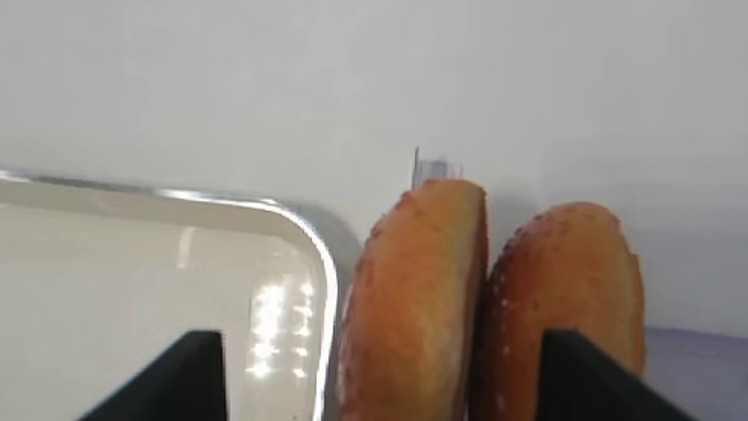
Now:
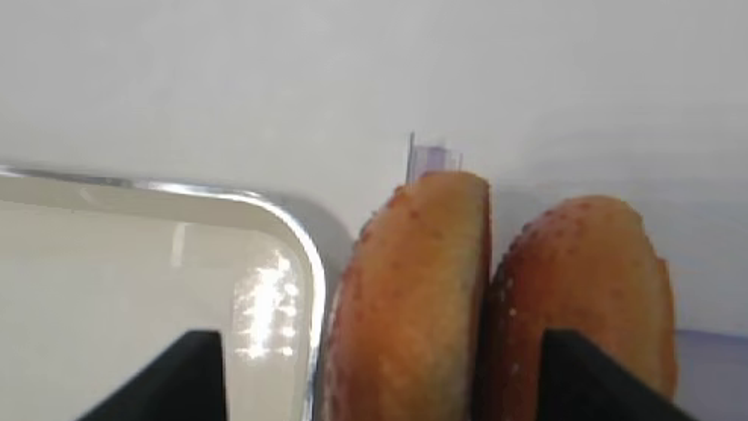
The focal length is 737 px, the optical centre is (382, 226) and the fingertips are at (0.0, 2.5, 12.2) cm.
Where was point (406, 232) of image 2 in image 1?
[411, 228]
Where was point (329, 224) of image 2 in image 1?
[340, 231]
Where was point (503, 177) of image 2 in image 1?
[500, 189]
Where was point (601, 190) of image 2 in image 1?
[590, 199]
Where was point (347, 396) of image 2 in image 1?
[360, 367]
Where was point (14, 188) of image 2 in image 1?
[23, 193]
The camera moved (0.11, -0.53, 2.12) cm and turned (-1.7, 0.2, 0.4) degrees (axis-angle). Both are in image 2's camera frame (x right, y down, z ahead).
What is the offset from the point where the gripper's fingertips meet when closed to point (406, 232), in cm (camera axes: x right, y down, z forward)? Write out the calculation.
Same point in image 1: (411, 228)
Lens distortion: small
Corrected for the turn = (411, 228) rotated by (1.7, -0.2, -0.4) degrees = (408, 206)
Parallax in y = 206 − 232 = -26 px
Pixels from centre = 206 − 226 = -20 px
Depth = (focal length × move down − pixels from centre × move ahead) / parallax = (737 × (-0.53) − (-20) × 2.12) / (-26) = (-390.61 − (-42.4)) / (-26) = -348.21 / (-26) = 13.4 cm
Right of the camera = (x − centre x) × depth / focal length = (406 − 382) × 13.4 / 737 = 0.4 cm
Down from the camera = (y − centre y) × depth / focal length = (232 − 226) × 13.4 / 737 = 0.1 cm
Offset = (right, down, depth) − fingertips = (0.4, 0.1, 13.4) − (0.0, 2.5, 12.2) = (0.4, -2.4, 1.2) cm
Between the fingers? no
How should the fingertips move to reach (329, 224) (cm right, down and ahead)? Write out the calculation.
Same point in image 1: (340, 231)
Lens distortion: small
Corrected for the turn = (340, 231) rotated by (1.7, -0.2, -0.4) degrees = (337, 209)
Parallax in y = 209 − 224 = -15 px
Pixels from centre = 209 − 226 = -17 px
Depth = (focal length × move down − pixels from centre × move ahead) / parallax = (737 × (-0.53) − (-17) × 2.12) / (-15) = (-390.61 − (-36.04)) / (-15) = -354.57 / (-15) = 23.6 cm
Right of the camera = (x − centre x) × depth / focal length = (329 − 382) × 23.6 / 737 = -1.7 cm
Down from the camera = (y − centre y) × depth / focal length = (224 − 226) × 23.6 / 737 = -0.1 cm
Offset = (right, down, depth) − fingertips = (-1.7, -0.1, 23.6) − (0.0, 2.5, 12.2) = (-1.7, -2.6, 11.4) cm
Between the fingers? no
